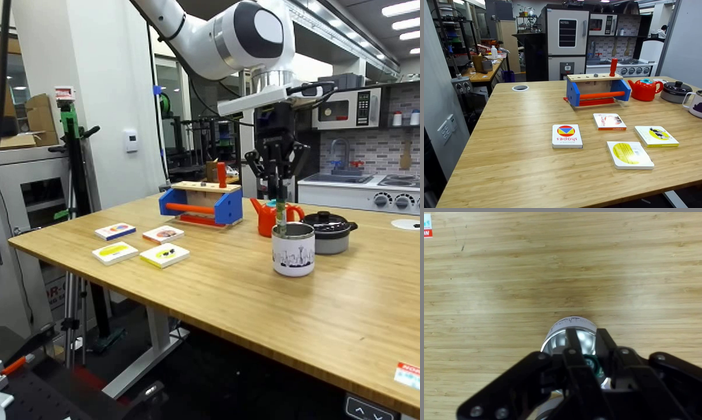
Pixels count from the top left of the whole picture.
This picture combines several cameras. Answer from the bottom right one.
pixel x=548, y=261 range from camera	0.322 m.
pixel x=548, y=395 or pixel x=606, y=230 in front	Pixel x=548, y=395.
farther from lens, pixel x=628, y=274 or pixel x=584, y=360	Pixel x=628, y=274.
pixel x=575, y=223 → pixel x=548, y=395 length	0.263 m.
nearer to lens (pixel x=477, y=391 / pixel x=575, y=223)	Pixel x=575, y=223.
